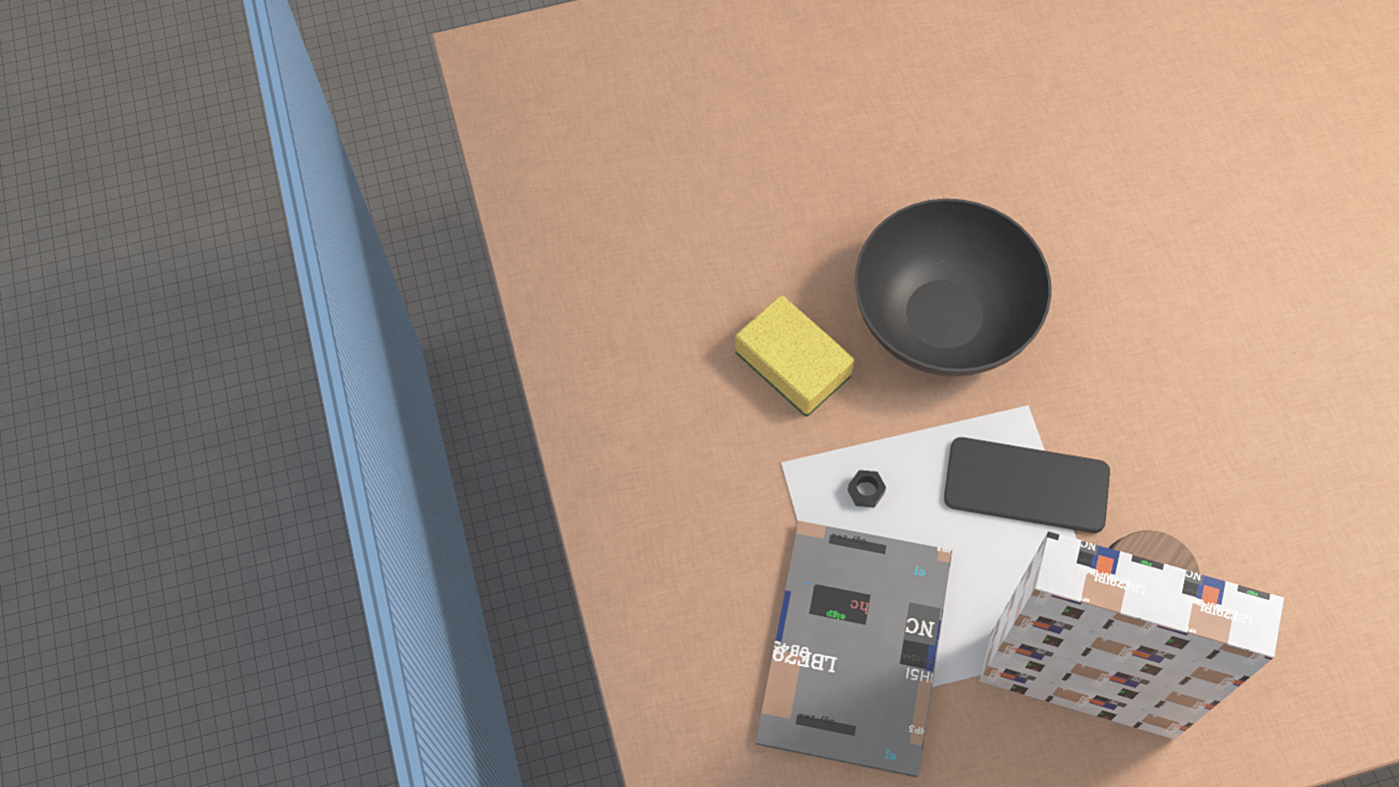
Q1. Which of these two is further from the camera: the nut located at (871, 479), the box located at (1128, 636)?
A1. The farther one is the nut.

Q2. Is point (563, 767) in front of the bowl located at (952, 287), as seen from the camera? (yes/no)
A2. No

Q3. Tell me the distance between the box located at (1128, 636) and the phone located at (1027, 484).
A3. That's roughly 0.32 m.

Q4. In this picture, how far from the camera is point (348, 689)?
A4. Roughly 2.27 m from the viewpoint.

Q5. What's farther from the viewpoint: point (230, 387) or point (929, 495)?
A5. Point (230, 387), by depth.

